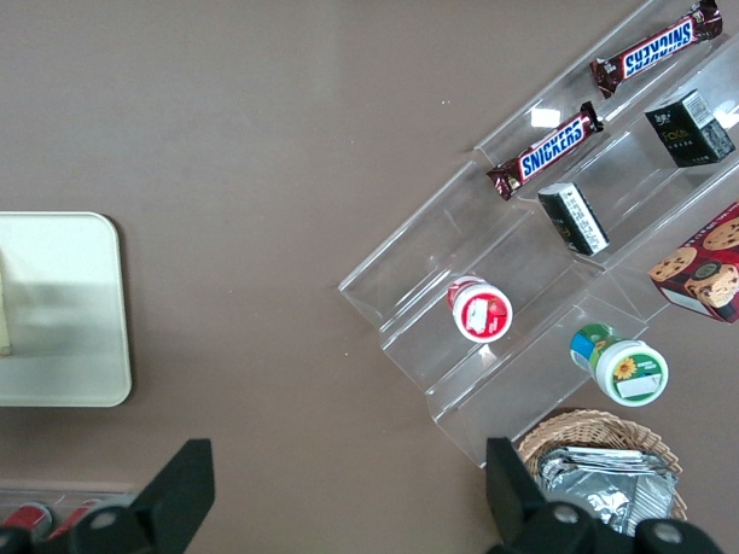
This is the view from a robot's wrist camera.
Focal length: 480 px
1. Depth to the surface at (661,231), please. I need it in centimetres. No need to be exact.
Around 55 centimetres.
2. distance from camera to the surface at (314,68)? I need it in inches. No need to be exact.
It's roughly 23 inches from the lens.
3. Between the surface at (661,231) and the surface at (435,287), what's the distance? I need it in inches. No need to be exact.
Straight line: 11 inches.
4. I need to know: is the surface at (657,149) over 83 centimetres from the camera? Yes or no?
no
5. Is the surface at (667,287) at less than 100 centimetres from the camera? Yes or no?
yes
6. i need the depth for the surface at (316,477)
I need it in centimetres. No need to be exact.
Approximately 66 centimetres.
